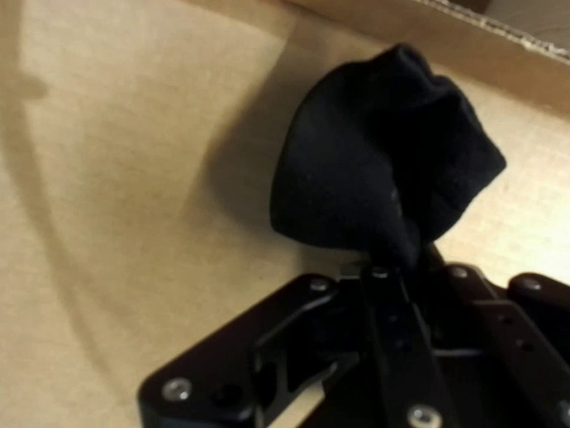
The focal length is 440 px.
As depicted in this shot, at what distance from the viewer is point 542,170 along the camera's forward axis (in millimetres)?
163

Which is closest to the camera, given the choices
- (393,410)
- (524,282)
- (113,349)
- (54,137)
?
(393,410)

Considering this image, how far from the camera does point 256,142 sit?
0.160 meters

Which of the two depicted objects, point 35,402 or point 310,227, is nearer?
point 310,227

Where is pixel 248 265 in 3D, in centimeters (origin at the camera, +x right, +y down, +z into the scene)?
(-1.4, 2.0, 17.2)

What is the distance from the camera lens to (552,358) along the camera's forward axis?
0.083m

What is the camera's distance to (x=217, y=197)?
0.165 meters

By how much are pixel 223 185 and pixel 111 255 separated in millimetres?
51

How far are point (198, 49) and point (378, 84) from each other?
0.210 ft

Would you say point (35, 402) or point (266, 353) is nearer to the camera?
point (266, 353)

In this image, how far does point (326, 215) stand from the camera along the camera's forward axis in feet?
0.462

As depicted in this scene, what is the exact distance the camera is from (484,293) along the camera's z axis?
0.378ft

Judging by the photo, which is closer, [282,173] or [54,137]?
[282,173]

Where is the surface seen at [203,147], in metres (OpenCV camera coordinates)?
(-0.029, -0.024, 0.160)

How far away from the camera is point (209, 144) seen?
160 millimetres

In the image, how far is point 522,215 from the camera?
6.60 inches

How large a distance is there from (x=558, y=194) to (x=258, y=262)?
0.401 feet

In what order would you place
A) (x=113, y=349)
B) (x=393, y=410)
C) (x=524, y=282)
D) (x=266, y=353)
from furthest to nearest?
(x=113, y=349) > (x=524, y=282) > (x=266, y=353) > (x=393, y=410)

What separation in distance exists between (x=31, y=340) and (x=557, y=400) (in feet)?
0.594

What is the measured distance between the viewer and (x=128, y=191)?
0.164 m

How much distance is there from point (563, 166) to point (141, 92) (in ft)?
0.527

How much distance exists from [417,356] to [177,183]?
0.109m

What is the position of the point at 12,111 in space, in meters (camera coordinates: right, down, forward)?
(-0.093, -0.035, 0.157)
